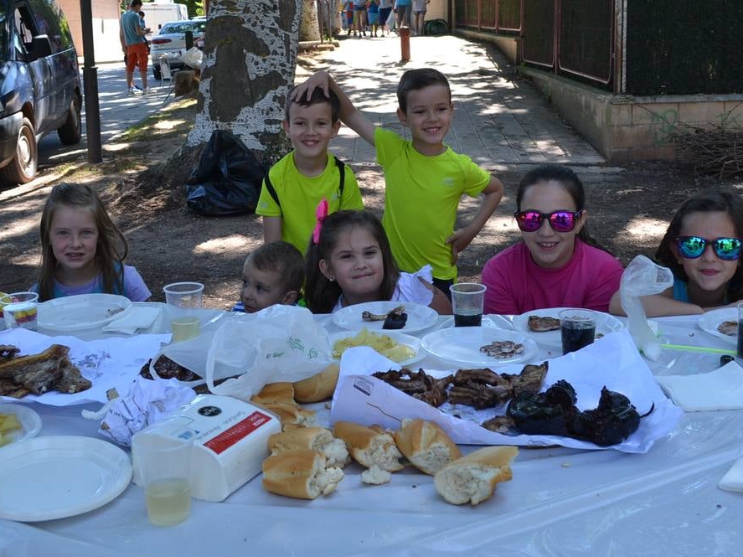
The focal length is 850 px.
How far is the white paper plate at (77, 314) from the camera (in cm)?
297.9
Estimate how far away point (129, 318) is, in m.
2.889
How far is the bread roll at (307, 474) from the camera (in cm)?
169.0
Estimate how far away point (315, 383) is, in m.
2.139
